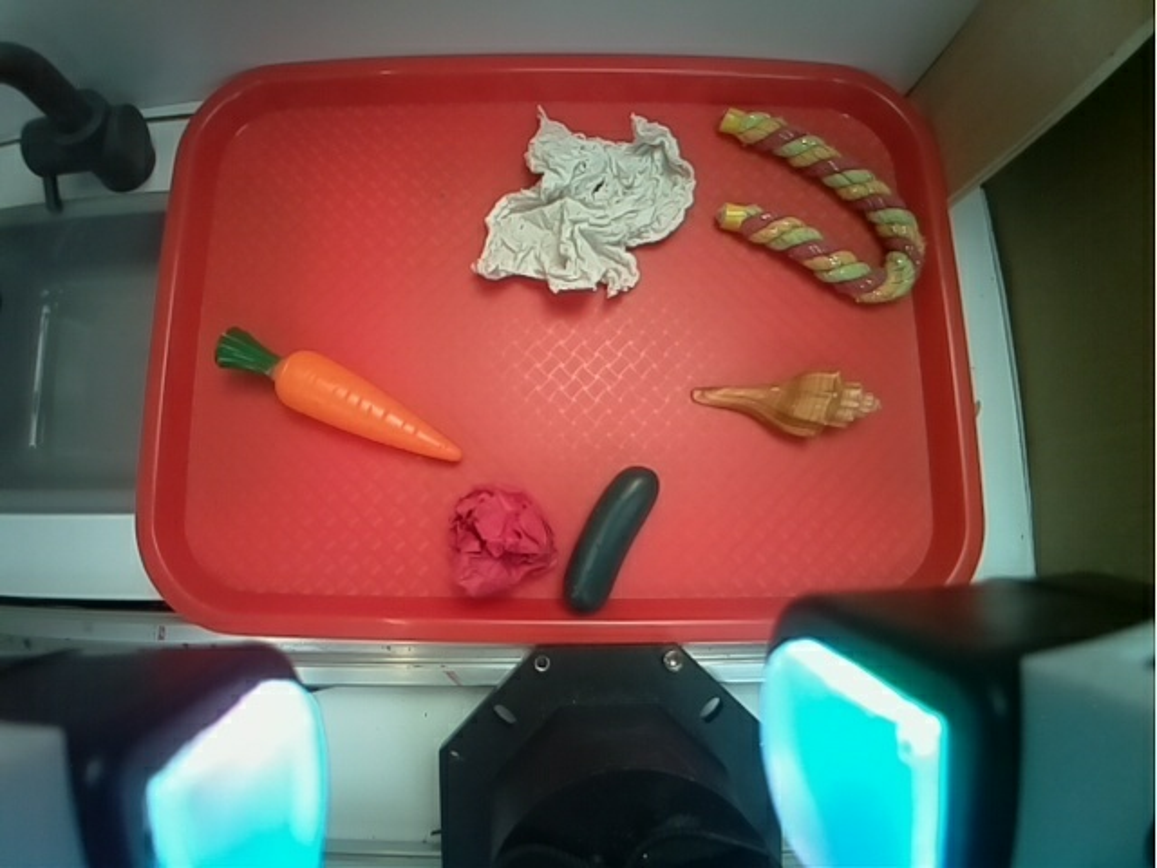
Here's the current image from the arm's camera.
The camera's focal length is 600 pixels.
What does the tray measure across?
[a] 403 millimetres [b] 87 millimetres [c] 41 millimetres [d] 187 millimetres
[a]
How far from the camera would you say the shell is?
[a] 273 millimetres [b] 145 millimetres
[a]
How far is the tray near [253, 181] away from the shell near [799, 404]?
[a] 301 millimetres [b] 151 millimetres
[a]
